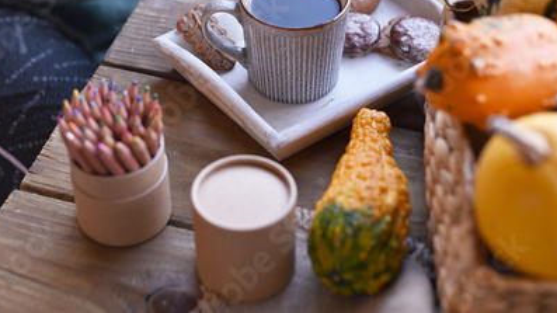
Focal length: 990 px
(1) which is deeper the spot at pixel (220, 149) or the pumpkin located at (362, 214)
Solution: spot at pixel (220, 149)
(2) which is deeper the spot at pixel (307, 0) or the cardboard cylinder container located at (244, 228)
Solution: spot at pixel (307, 0)
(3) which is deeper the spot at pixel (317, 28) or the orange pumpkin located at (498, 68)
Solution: spot at pixel (317, 28)
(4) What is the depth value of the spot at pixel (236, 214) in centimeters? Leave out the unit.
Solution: 73.9
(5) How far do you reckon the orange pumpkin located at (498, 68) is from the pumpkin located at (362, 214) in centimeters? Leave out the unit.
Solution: 14.8
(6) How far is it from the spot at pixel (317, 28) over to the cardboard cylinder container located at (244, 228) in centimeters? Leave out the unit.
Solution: 20.2
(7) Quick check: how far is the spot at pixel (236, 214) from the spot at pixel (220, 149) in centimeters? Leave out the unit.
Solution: 15.4
